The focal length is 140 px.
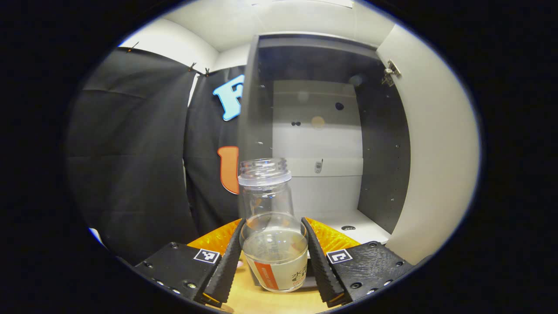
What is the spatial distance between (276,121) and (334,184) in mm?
322

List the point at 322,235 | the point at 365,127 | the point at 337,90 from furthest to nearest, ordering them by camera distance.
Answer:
the point at 337,90 > the point at 365,127 > the point at 322,235

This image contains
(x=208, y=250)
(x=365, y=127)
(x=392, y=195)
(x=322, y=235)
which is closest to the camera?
(x=208, y=250)

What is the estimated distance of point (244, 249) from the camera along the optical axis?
0.091 metres

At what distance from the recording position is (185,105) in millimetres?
681

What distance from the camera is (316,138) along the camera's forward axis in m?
0.459

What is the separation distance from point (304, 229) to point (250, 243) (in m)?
0.051

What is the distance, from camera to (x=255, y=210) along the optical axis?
0.320 ft

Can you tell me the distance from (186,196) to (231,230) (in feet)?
2.589

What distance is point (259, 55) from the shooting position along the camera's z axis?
0.777ft

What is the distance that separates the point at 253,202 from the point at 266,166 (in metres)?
0.031

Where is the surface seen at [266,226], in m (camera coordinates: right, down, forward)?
(-0.009, 0.059, 0.096)

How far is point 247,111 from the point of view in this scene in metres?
0.206

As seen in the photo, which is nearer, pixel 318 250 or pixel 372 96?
pixel 318 250

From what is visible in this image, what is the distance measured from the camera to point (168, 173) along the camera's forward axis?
23.72 inches

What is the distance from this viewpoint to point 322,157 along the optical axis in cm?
45.1

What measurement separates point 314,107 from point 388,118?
27.2cm

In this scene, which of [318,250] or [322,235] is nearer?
[318,250]

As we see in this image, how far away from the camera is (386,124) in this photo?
281 millimetres

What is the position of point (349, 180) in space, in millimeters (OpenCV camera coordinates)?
(251, 88, 436)

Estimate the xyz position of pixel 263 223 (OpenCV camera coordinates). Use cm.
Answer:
(-1.1, 5.7, 9.7)

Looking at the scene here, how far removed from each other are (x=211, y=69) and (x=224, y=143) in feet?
2.388
